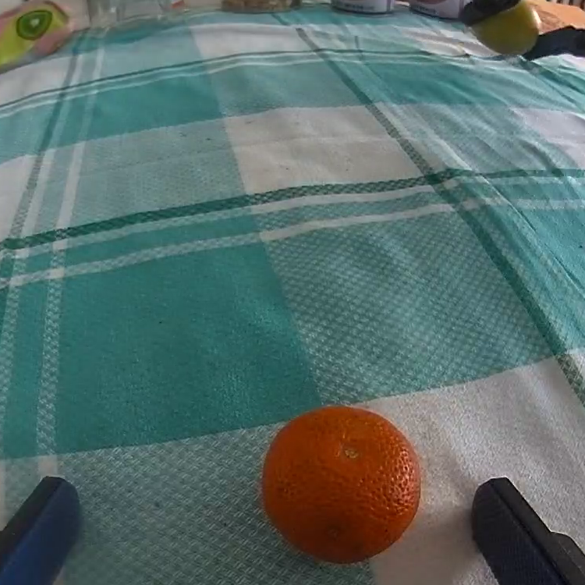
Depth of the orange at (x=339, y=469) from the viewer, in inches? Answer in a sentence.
Looking through the camera, the orange at (x=339, y=469) is about 3.5 in away.
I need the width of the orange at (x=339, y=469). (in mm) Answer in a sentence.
Side to side, the width of the orange at (x=339, y=469) is about 32 mm.
